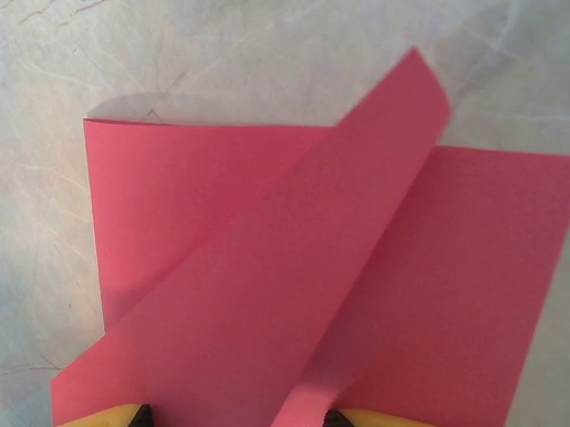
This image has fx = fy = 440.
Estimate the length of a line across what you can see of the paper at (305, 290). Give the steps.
True size ≈ 9.2 cm
Opposite edges: (99, 265), (536, 319)
Apparent size = √((536 − 99)² + (319 − 265)²) = 440 px
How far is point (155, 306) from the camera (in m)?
0.090
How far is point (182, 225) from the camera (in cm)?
9.2
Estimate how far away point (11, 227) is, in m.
0.128
